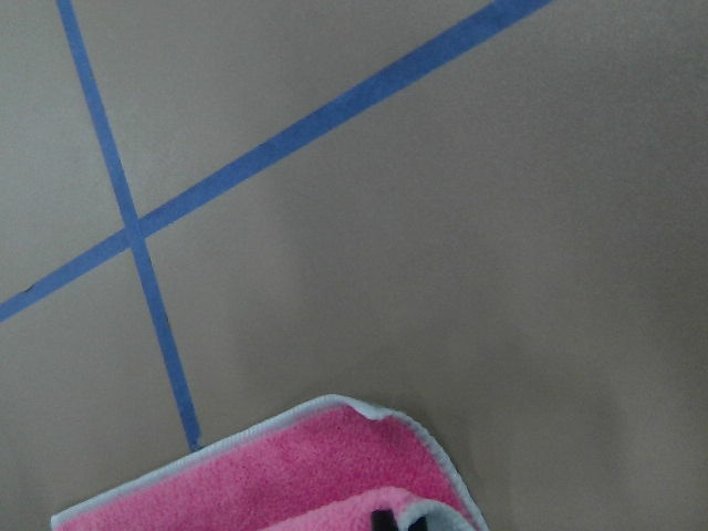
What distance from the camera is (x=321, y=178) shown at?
0.199m

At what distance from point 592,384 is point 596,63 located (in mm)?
98

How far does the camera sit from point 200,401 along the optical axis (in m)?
0.233

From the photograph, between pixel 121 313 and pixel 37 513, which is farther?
pixel 37 513

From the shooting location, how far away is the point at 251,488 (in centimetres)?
21.8

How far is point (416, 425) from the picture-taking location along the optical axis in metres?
0.182

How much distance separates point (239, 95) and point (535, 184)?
0.127 metres

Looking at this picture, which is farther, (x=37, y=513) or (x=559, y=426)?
(x=37, y=513)

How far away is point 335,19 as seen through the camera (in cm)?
19.4

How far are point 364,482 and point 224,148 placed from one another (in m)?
0.148

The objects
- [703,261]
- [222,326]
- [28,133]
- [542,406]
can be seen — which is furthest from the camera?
[28,133]

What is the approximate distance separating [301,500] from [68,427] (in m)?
0.153

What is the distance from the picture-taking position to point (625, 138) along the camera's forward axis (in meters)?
0.152

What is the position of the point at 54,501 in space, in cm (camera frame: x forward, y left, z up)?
(28.6, 16.9, -13.4)

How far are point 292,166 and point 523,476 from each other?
141mm

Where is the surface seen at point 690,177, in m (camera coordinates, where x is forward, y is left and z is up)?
(0.145, -0.096, 0.025)

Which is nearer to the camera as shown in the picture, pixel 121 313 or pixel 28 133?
pixel 121 313

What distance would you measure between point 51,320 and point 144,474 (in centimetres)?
10.1

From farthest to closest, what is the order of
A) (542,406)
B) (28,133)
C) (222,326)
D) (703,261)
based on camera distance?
(28,133) → (222,326) → (542,406) → (703,261)

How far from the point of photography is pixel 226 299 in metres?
0.223

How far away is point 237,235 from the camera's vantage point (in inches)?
8.63

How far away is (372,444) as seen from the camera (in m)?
0.191

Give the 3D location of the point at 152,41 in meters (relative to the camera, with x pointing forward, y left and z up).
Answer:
(0.237, 0.094, 0.104)
